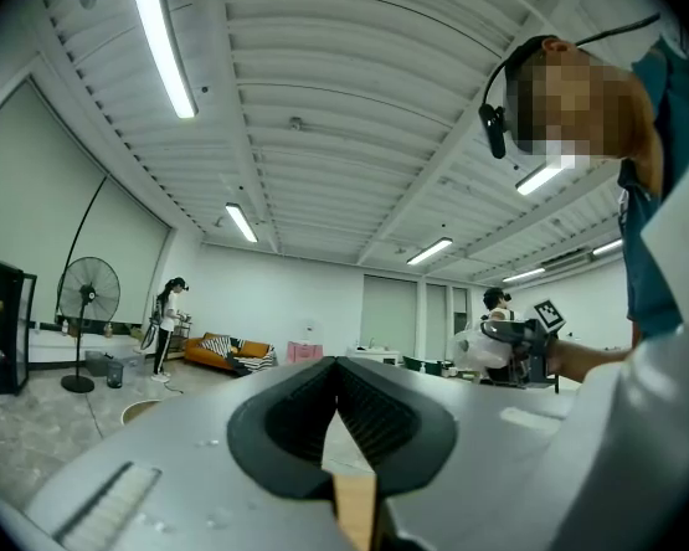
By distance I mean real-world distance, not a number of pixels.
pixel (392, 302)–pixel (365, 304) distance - 0.78m.
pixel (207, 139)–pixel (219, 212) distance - 1.79m.
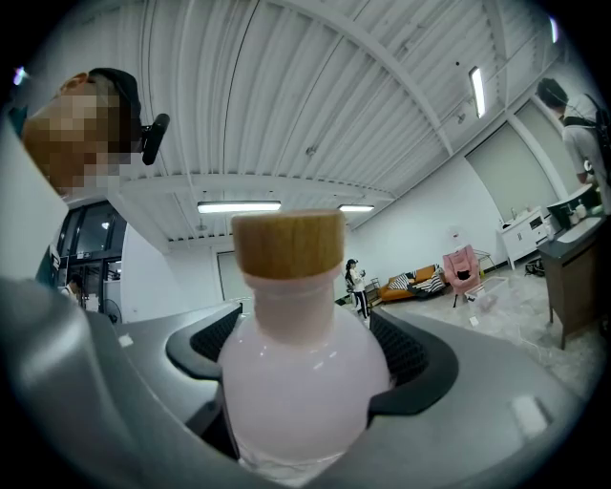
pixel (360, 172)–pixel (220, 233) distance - 3.40m.
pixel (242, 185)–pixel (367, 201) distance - 3.32m.
